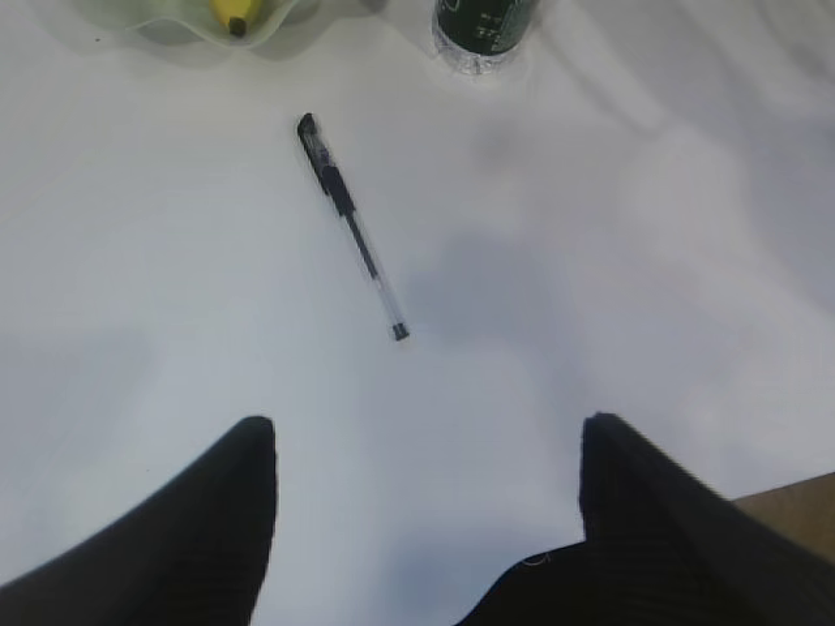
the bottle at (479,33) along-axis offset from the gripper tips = 31.1 centimetres
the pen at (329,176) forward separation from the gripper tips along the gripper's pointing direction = 28.5 centimetres
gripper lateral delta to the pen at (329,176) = 5.8 centimetres left
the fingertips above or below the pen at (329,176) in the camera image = below
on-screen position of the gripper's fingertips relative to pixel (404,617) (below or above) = above
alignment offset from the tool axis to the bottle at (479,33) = 3.2 centimetres right and 7.9 centimetres up
